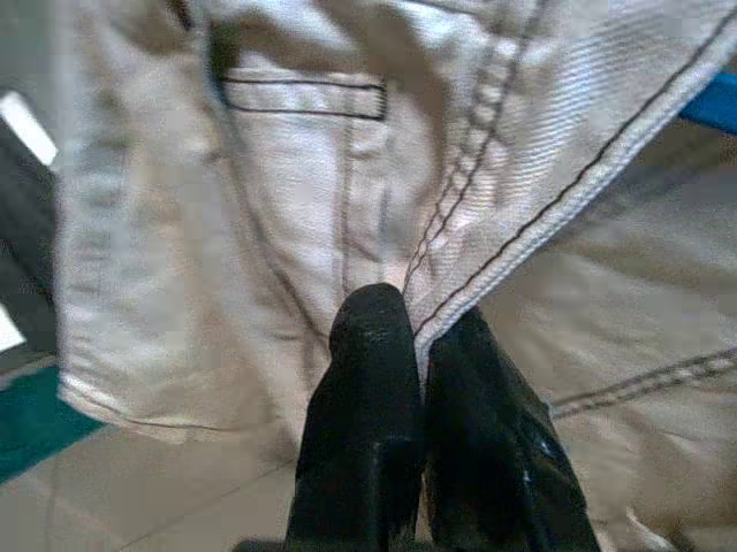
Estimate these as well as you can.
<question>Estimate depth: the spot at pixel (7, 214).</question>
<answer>The depth is 89.9 centimetres.</answer>
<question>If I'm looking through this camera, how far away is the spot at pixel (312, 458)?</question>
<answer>I'd estimate 6.1 centimetres.</answer>
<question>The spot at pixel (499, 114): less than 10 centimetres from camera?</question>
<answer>yes</answer>
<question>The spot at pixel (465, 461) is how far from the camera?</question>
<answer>Looks like 6.2 centimetres.</answer>
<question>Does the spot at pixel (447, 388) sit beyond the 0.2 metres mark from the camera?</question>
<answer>no</answer>
